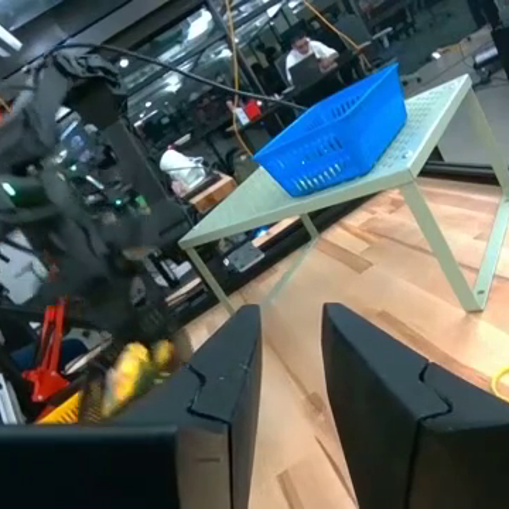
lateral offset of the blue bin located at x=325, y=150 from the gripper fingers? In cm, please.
right 4.7

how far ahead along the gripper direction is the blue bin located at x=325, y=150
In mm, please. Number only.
319

